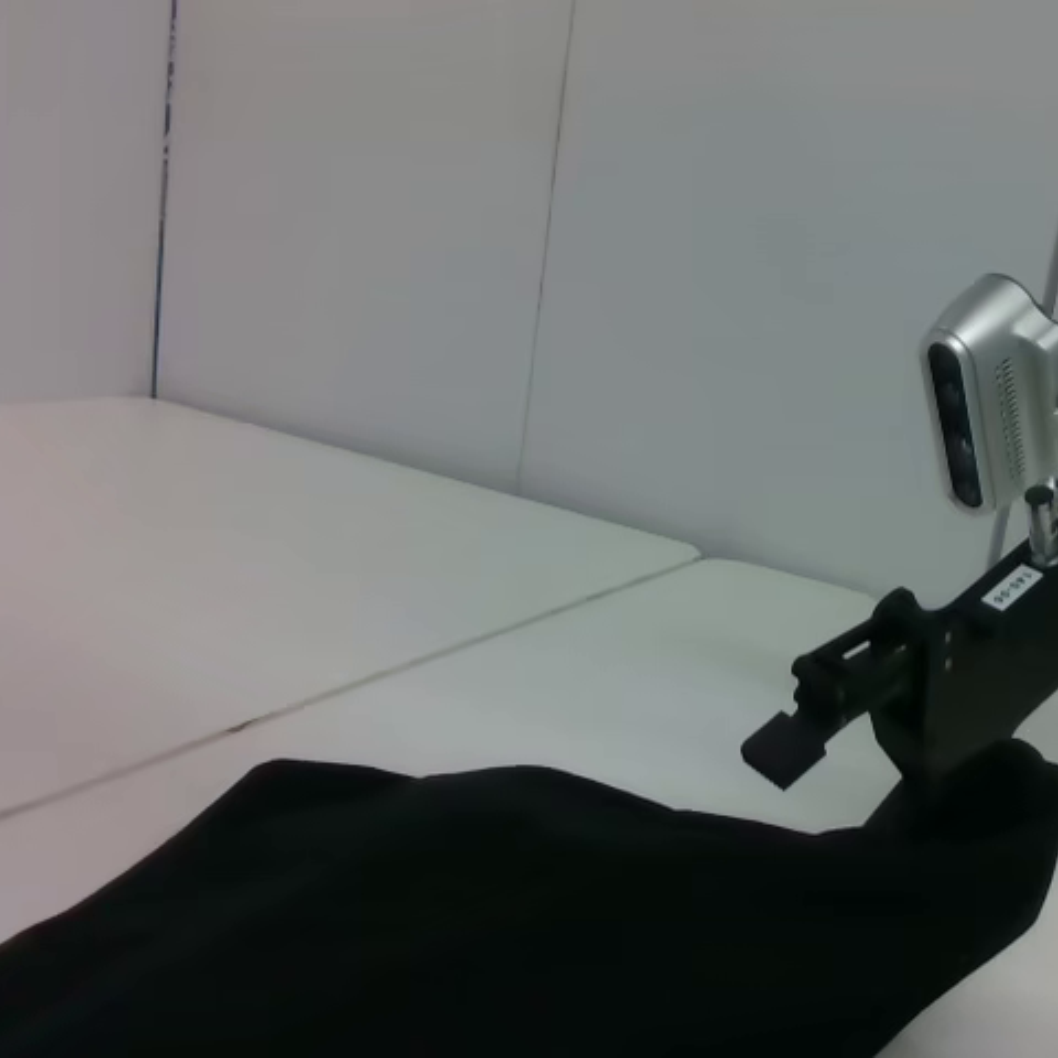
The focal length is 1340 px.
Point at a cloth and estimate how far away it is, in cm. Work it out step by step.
Position in the image: (342, 909)
Opposite edges: (43, 924), (1044, 897)
Size in pixels = √((1044 − 43)² + (924 − 897)²) = 1001 px
Real size ≈ 32.6 cm
Depth = focal length × real size / size in pixels = 1340 × 32.6 / 1001 = 43.6 cm
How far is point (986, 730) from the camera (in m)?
0.445
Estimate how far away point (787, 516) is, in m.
0.946
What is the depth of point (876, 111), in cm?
86.5
